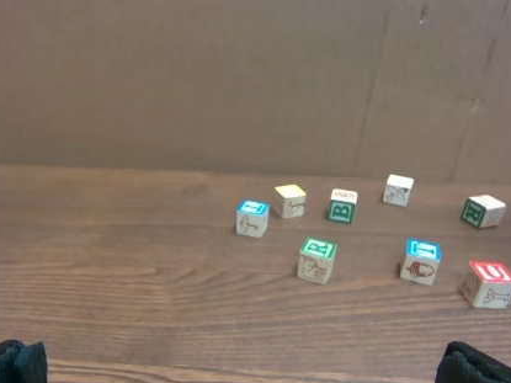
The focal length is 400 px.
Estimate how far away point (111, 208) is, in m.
0.515
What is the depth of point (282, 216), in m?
0.499
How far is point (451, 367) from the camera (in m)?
0.087
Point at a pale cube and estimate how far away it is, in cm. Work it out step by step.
Pixel: (489, 283)
Edge pixels: (479, 307), (498, 263)
Span in pixels = √((498 − 479)² + (307 − 263)²) = 48 px
True span ≈ 4.4 cm
Distance from the camera = focal length × true span ÷ span in pixels = 400 × 4.4 ÷ 48 = 36.7 cm
